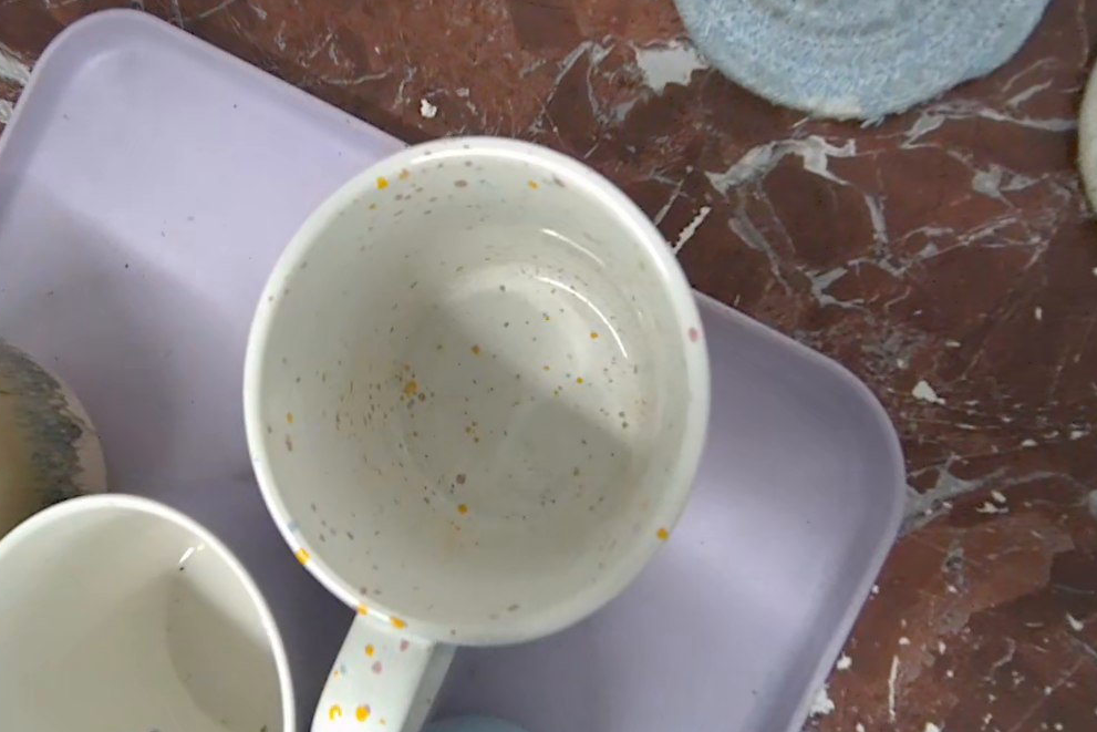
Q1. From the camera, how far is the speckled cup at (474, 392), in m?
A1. ~0.229m

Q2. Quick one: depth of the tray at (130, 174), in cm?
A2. ~26.7cm

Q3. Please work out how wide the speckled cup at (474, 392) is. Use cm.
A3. ~8.7cm

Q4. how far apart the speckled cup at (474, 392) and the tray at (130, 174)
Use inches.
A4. ~5.7in

